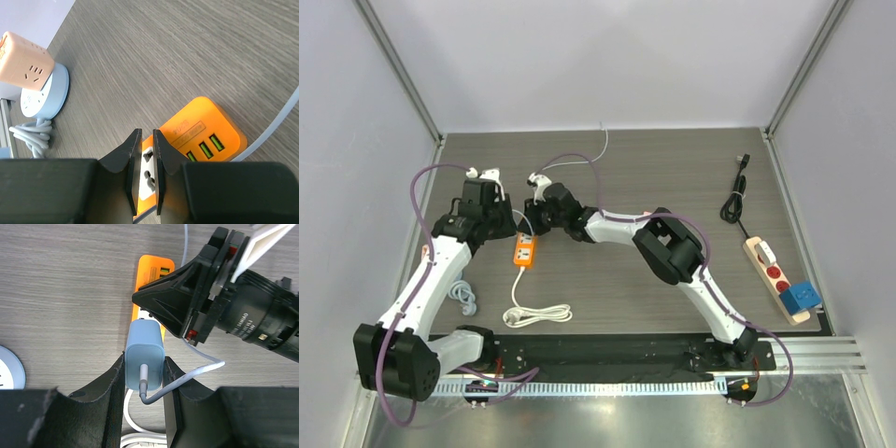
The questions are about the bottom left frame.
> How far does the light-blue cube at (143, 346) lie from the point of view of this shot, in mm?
125 millimeters
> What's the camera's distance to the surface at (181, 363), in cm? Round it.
31 centimeters
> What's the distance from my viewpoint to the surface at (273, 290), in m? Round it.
0.15 meters
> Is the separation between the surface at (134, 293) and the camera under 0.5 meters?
yes
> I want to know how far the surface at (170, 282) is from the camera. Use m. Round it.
0.18 meters
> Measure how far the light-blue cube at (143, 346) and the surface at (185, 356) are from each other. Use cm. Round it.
19 centimeters
